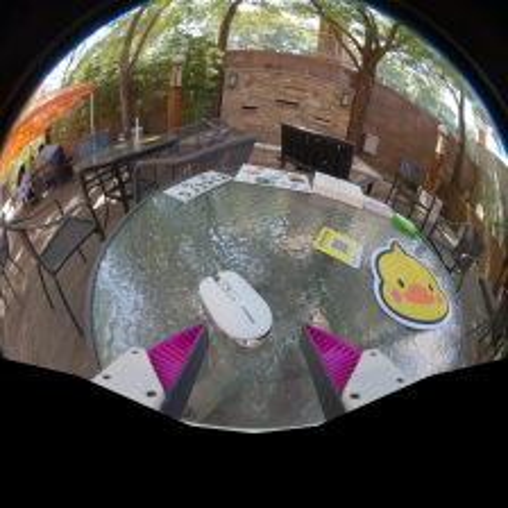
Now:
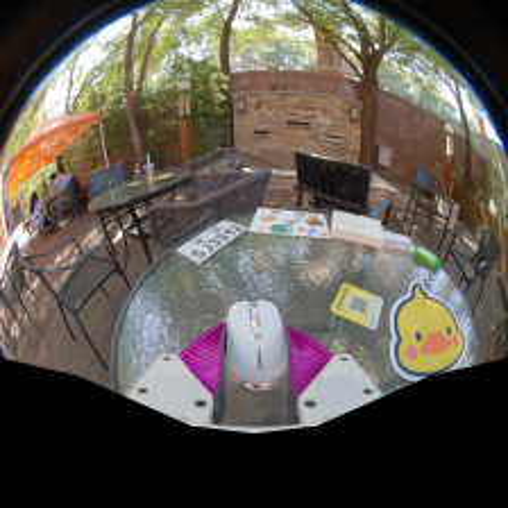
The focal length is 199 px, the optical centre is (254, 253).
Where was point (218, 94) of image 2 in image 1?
[211, 68]
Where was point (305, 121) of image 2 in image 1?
[294, 101]
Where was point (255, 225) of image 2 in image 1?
[239, 176]
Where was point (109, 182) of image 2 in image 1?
[95, 148]
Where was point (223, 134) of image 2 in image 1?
[210, 107]
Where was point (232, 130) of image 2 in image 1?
[220, 103]
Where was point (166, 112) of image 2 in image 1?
[157, 83]
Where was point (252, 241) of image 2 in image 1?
[237, 189]
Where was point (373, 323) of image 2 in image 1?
[354, 262]
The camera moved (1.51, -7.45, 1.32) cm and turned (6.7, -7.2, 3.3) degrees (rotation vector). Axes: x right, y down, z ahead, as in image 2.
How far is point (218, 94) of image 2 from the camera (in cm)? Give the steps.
Match in image 1: (211, 68)
Lens distortion: too large to triangulate
Depth ≈ 257.9 cm
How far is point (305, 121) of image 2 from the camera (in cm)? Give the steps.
Match in image 1: (294, 101)
Lens distortion: too large to triangulate
Depth ≈ 316.0 cm
